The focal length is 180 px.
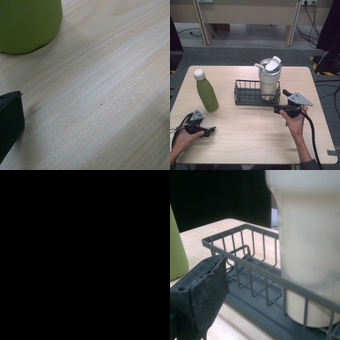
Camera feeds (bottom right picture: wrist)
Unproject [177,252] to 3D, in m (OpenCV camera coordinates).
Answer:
(-0.143, -0.005, 0.354)

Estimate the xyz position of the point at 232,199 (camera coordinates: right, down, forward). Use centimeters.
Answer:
(-13.9, -36.1, 117.4)

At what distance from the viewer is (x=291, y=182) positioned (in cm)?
12.0

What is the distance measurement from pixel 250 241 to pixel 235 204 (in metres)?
0.764

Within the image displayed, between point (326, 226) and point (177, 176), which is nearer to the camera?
point (326, 226)

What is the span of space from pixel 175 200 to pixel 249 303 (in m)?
0.845

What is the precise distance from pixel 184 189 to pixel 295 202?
952mm

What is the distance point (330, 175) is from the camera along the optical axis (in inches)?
4.16

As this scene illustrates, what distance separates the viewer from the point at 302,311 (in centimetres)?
18.1

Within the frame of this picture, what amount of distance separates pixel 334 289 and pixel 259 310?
0.128 metres

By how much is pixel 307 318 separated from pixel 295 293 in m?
0.036

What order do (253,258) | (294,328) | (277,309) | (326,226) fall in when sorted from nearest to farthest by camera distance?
(326,226)
(294,328)
(277,309)
(253,258)

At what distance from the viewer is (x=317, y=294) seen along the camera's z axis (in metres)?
0.150

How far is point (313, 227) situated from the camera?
5.18 inches

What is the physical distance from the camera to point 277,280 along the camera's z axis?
0.594 ft

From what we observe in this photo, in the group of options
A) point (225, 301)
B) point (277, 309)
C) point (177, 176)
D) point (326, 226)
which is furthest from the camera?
point (177, 176)

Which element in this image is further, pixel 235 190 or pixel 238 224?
pixel 235 190

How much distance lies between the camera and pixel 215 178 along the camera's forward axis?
1.039m

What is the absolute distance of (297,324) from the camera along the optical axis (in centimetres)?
22.1

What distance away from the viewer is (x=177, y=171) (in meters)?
0.900

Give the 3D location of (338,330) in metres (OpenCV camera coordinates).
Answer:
(0.097, 0.088, 0.195)

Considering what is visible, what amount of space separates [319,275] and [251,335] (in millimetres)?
141

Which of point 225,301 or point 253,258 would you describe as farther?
point 253,258
